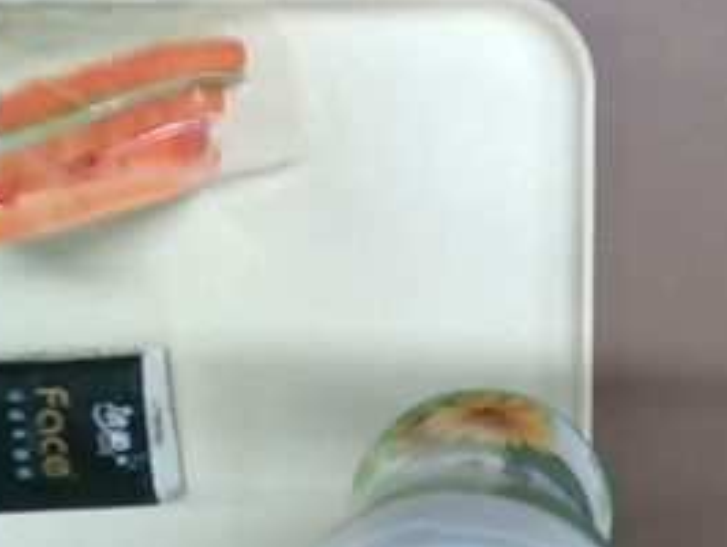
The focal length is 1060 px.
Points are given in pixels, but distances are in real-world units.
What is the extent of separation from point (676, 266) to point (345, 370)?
125 millimetres

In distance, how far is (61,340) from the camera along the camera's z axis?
0.406 metres

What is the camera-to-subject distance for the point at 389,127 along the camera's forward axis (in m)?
0.375

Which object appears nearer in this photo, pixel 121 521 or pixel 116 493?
pixel 116 493

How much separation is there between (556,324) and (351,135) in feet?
0.323

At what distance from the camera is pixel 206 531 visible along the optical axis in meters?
0.405

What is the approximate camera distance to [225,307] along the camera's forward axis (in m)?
0.393

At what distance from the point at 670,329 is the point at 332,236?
12.6 cm

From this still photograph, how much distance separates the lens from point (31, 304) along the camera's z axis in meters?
0.407

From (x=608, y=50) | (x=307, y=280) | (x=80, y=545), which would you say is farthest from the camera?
(x=80, y=545)

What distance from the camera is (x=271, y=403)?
395 mm

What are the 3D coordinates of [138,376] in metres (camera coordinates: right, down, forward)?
(-0.076, 0.035, 0.377)

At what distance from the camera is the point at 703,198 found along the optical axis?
358 millimetres

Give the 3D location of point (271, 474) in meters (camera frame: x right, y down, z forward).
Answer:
(-0.033, 0.074, 0.398)

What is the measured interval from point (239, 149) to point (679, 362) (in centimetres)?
17.4

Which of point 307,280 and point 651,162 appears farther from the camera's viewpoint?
point 307,280

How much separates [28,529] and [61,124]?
17.5 cm

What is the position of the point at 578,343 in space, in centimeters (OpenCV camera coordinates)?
(7.7, 2.5, 37.1)

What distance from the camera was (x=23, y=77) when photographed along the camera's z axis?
0.308 m

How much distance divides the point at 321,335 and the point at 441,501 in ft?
0.812

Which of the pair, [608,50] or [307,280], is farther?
[307,280]

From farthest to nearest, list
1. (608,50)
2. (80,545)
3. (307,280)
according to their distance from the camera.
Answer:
(80,545), (307,280), (608,50)

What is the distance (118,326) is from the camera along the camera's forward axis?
0.402 metres
